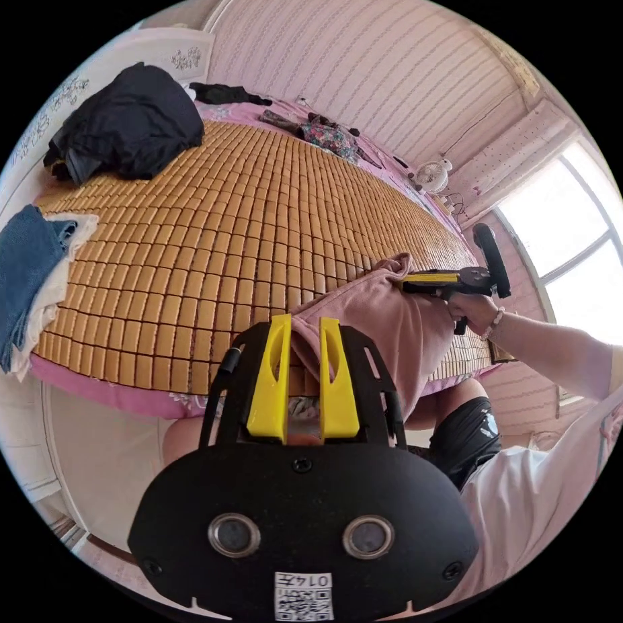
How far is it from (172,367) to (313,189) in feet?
1.727

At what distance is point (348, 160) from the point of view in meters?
0.712

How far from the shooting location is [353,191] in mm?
577

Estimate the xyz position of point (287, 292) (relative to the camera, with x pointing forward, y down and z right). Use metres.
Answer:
(0.305, -0.032, -0.038)

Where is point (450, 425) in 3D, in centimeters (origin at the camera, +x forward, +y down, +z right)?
(40.8, 33.4, 41.5)

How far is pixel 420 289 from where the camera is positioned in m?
0.331

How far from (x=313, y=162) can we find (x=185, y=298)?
62.8 cm

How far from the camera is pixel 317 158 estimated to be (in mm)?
584

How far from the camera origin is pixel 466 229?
5.219ft

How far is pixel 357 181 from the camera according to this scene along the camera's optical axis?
0.638 m

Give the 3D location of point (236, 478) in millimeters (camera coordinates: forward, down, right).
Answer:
(39, 48, -22)

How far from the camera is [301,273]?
334 millimetres

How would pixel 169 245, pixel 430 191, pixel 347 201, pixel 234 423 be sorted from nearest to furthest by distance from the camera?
pixel 234 423 < pixel 169 245 < pixel 347 201 < pixel 430 191

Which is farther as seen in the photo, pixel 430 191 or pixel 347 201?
pixel 430 191

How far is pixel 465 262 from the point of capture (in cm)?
95.1

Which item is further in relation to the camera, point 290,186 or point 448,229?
point 448,229

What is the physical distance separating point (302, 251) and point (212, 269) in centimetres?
16.8

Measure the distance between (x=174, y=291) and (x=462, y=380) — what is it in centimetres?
84.8

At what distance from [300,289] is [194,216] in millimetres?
239

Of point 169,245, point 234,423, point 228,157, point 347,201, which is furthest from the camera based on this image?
point 347,201

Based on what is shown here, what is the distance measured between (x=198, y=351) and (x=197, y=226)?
0.709ft

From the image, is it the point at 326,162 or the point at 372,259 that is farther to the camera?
the point at 326,162

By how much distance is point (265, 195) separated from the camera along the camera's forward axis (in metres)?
0.375
